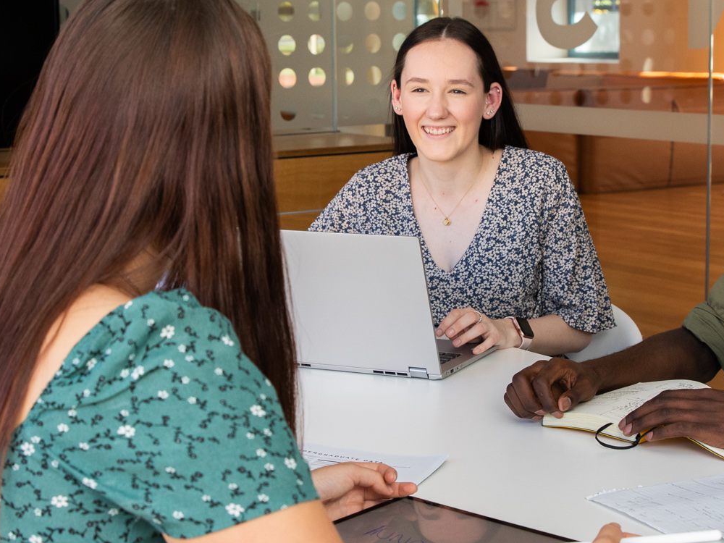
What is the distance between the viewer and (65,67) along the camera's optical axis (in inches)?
38.8

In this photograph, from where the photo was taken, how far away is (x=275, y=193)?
1.06 metres

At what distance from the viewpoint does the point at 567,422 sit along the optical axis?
1.70m

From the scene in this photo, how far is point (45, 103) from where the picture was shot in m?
1.00

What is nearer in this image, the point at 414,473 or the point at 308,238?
the point at 414,473

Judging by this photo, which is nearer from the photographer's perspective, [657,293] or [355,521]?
[355,521]

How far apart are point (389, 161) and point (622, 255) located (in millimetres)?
1918

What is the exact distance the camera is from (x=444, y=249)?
2627 millimetres

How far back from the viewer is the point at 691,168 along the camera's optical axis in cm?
404

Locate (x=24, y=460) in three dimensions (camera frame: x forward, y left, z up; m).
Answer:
(0.95, 0.26, -0.14)

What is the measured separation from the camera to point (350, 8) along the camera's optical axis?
5.10 m

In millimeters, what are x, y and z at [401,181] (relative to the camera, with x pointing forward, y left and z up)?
(2704, -88, 201)

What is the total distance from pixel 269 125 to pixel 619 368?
1032mm

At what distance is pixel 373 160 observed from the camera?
4480 mm

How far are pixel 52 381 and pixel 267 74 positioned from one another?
31 cm

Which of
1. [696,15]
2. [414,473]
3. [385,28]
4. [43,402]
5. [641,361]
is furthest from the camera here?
[385,28]

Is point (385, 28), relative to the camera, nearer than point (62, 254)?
No

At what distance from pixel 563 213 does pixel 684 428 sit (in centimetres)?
109

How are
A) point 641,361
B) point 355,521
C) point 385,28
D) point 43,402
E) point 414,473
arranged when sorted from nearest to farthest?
1. point 43,402
2. point 355,521
3. point 414,473
4. point 641,361
5. point 385,28

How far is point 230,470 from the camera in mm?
876

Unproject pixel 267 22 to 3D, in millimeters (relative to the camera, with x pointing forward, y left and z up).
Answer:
(4977, 387, 1021)

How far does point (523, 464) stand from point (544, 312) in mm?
1065

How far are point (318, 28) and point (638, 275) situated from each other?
1706 millimetres
